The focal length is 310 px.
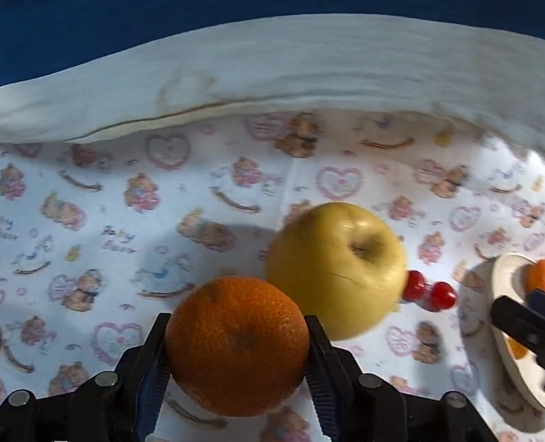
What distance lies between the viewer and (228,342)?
0.276ft

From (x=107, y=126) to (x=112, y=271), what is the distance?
0.391 ft

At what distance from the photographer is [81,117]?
122 mm

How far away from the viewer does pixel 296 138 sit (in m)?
0.209

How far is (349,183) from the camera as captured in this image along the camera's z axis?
23.1 cm

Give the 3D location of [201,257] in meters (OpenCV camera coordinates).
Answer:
(-0.054, 0.028, 0.227)

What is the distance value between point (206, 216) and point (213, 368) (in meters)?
0.172

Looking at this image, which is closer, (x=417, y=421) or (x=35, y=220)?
(x=417, y=421)

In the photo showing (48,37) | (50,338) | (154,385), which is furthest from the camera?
(50,338)

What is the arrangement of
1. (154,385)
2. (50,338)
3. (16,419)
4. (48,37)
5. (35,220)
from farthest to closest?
(35,220) > (50,338) > (48,37) > (154,385) > (16,419)

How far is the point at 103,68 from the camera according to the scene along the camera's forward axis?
116 mm

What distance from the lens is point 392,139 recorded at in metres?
0.200

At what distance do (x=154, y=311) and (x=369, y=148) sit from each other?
187 millimetres

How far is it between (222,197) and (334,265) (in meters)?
0.116

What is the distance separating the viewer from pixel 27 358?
0.463 ft

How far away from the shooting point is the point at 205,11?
107mm

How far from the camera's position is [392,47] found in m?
0.111

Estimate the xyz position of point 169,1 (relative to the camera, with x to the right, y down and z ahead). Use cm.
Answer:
(-4.1, -9.8, 10.3)

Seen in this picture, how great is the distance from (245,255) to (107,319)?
11.4 centimetres

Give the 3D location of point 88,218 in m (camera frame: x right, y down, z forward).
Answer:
(-0.157, -0.004, 0.228)

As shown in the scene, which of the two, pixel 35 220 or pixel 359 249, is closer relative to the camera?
pixel 359 249

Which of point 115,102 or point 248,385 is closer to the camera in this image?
point 248,385

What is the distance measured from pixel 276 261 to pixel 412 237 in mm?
151
